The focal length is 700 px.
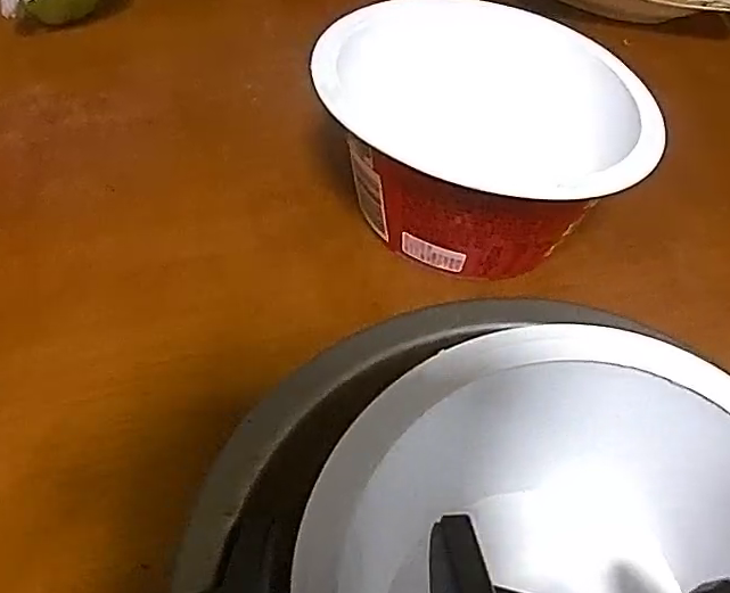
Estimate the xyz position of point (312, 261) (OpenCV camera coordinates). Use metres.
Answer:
(-0.016, -0.011, 0.219)

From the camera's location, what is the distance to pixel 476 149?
246mm

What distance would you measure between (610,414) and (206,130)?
0.186 metres

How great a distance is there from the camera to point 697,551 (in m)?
0.133

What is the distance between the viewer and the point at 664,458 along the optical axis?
138 millimetres

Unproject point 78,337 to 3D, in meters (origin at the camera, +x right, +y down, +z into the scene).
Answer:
(-0.084, 0.011, 0.192)

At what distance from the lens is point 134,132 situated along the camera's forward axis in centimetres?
25.4

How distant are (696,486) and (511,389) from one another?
0.050 metres

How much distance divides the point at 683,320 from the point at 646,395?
10.0 centimetres

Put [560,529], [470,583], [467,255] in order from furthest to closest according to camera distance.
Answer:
[467,255] > [560,529] > [470,583]

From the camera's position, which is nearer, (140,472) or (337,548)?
(337,548)

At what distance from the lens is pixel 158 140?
0.826 ft

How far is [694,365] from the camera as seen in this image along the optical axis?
0.132m

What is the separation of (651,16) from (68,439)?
0.359 m

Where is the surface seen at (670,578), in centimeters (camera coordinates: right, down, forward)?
(6.8, 6.2, 13.6)

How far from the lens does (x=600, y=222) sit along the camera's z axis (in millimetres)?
245

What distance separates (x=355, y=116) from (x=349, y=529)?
11.3cm

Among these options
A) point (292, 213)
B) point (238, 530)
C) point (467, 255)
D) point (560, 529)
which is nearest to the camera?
point (238, 530)

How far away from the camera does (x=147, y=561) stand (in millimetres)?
153

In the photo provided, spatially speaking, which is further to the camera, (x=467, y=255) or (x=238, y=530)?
(x=467, y=255)

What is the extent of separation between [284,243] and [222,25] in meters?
0.149

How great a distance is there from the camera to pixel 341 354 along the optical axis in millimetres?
145

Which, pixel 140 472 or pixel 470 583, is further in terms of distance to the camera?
pixel 140 472
